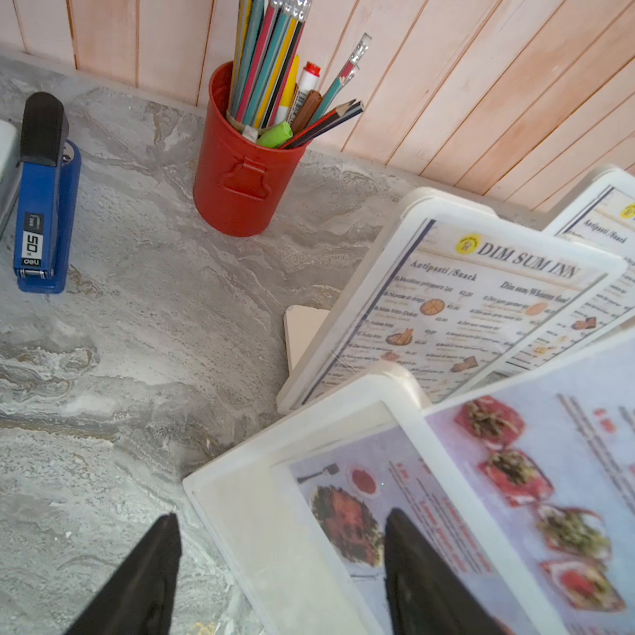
Suppose someone mistakenly exchanged the positions of the red pencil cup @ <244, 170> and the blue stapler @ <46, 210>. Would the blue stapler @ <46, 210> end up on the left or right of the red pencil cup @ <244, 170> from this camera's view?
a: left
b: right
b
Which way in the image would the blue stapler @ <46, 210> need to slide to cover the red pencil cup @ <244, 170>, right or left?
a: right
b: left
a
